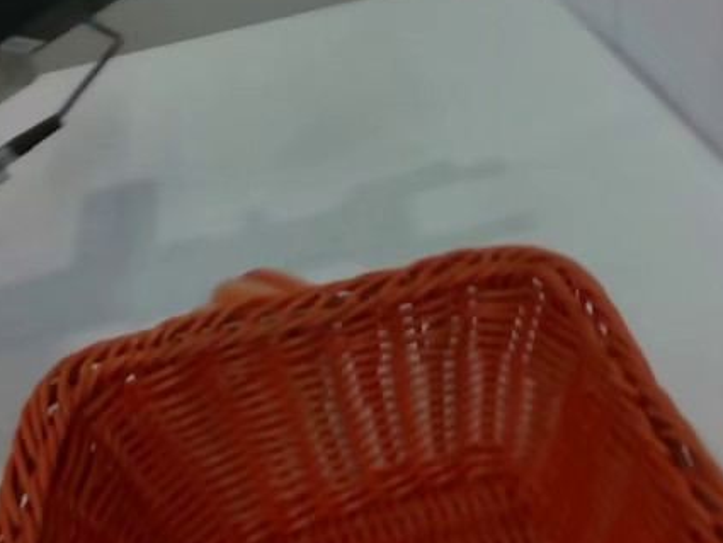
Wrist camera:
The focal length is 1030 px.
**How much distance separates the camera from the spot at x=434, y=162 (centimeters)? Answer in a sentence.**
Looking through the camera, the spot at x=434, y=162 is about 58.8 cm away.

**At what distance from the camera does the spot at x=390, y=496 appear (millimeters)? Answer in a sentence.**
From the viewpoint of this photo, the spot at x=390, y=496 is 396 mm away.

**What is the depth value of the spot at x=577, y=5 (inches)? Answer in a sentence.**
The range from the camera to the spot at x=577, y=5 is 27.3 in.

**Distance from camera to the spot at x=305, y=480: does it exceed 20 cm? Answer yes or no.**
yes

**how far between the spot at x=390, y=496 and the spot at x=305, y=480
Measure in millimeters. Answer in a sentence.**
The distance separating the spot at x=390, y=496 and the spot at x=305, y=480 is roughly 33 mm.

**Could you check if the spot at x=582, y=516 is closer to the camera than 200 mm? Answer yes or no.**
no

